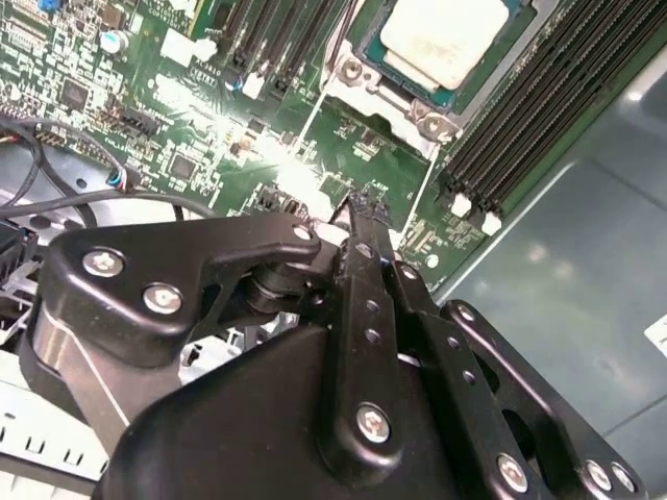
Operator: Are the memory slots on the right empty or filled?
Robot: The memory slots on the right look empty.
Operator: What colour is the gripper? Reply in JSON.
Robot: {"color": "black"}
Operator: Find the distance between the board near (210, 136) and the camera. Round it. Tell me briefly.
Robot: Roughly 21 centimetres.
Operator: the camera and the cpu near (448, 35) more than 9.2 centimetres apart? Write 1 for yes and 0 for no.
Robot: 1
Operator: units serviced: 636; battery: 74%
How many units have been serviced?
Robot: 636 units
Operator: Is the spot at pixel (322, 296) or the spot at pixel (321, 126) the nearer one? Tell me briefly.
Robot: That would be the spot at pixel (322, 296).
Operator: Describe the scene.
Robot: A black robotic gripper reaches over a green circuit board inside a metal computer case. A processor sits in a socket near the top, with rows of black memory slots on either side. Cables run along the left, and a bright light reflects off the board.
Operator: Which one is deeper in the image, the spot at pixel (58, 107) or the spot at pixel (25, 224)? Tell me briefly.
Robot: I'd go with the spot at pixel (25, 224).
